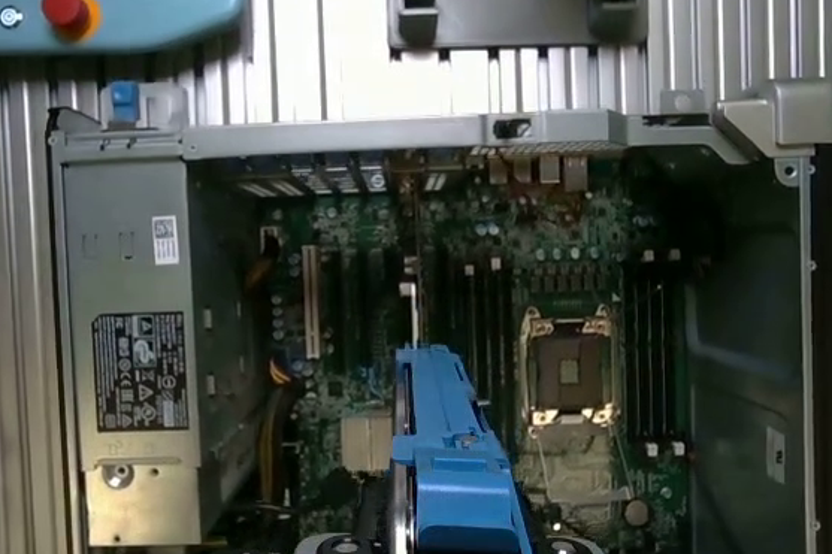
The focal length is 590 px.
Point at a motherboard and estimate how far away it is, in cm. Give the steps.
Pixel: (539, 269)
Edges: (271, 353), (683, 353)
Size in pixels = 683 - 271 = 412 px
Physical size ~ 32.1 cm
Depth = focal length * physical size / size in pixels = 590 * 32.1 / 412 = 46.0 cm
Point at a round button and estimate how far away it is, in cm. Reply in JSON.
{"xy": [66, 11], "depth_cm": 41.4}
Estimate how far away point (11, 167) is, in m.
0.481
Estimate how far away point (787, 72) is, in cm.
46.8
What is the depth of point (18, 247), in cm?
48.9
